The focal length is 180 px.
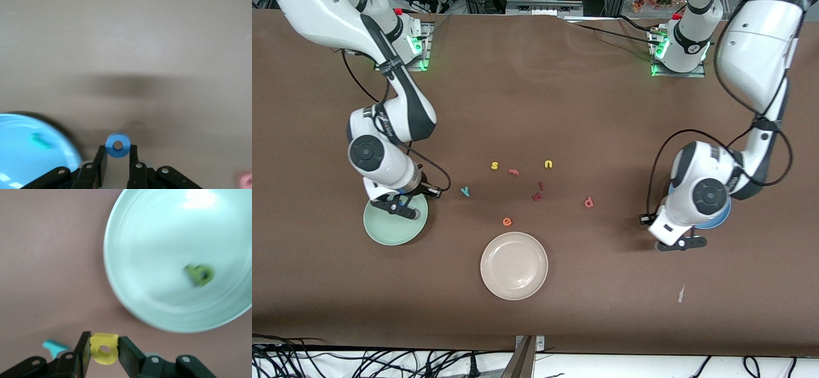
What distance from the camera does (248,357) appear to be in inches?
10.51

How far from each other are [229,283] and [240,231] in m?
0.063

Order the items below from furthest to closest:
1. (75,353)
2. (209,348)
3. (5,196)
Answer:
(209,348), (5,196), (75,353)

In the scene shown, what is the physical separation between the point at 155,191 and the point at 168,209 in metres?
0.025

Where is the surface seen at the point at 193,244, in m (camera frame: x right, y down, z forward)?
(0.082, -0.047, 0.220)

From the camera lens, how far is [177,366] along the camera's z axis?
0.107 m

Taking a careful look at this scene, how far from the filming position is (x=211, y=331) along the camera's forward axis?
255 mm

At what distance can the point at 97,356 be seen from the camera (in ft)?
0.493

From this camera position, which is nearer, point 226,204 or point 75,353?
point 75,353

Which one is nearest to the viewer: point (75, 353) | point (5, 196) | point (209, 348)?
point (75, 353)

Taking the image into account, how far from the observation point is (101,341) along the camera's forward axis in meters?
0.148

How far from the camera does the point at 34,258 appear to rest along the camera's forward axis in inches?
8.74

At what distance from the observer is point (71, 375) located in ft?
0.309

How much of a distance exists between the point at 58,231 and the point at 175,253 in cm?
14.5

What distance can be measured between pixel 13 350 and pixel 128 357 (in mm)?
210

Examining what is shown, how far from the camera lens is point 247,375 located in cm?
27.5

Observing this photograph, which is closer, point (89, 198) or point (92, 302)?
point (89, 198)

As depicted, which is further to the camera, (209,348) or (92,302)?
(209,348)

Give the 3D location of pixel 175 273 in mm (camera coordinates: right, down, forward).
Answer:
(62, -13, 228)

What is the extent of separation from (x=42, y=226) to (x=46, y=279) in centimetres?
6.7

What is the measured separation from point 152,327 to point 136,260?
9.5 cm

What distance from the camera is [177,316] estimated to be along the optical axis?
0.234 m

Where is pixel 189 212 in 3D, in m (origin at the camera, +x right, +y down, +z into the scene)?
(0.074, -0.083, 0.211)
